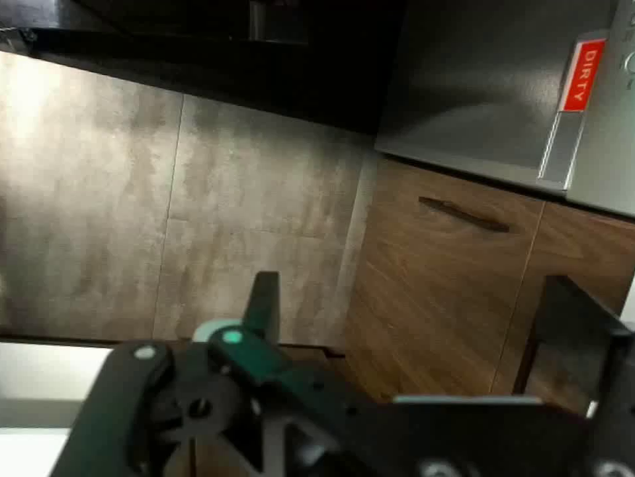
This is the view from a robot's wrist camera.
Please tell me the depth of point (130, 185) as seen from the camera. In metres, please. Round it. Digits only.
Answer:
1.13
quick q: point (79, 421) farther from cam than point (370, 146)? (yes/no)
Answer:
no
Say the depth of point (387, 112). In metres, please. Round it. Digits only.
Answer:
1.17
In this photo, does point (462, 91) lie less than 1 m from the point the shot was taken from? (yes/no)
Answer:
yes
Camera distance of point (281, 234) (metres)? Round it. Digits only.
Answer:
1.26
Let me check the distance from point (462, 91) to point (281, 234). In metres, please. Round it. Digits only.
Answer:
0.59
